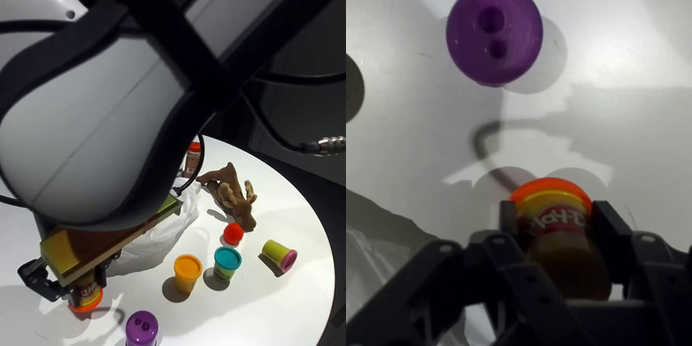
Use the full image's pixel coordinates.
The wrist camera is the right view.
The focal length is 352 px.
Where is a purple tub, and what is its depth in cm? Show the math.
Position in the image: (489, 65)
Opposite edges: (446, 43), (542, 43)
Span in pixels = 542 - 446 = 96 px
True span ≈ 4.5 cm
Depth = focal length × true span / span in pixels = 352 × 4.5 / 96 = 16.5 cm
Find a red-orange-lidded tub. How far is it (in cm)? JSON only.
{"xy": [559, 231], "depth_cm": 14.5}
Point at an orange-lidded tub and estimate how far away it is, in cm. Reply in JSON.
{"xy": [556, 204], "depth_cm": 16.4}
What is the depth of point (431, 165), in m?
0.236
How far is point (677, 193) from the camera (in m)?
0.240
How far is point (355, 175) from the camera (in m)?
0.238
